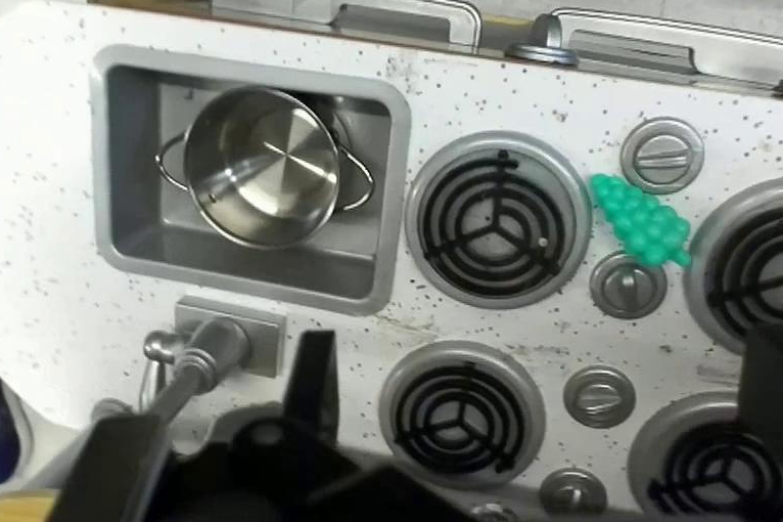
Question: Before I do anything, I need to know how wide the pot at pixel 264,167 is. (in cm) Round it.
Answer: Around 13 centimeters

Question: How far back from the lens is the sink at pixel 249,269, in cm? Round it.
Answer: Around 62 centimeters

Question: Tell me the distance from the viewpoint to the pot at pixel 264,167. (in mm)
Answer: Around 594 millimeters

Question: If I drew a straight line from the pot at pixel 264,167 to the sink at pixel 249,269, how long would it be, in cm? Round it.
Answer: Around 9 centimeters

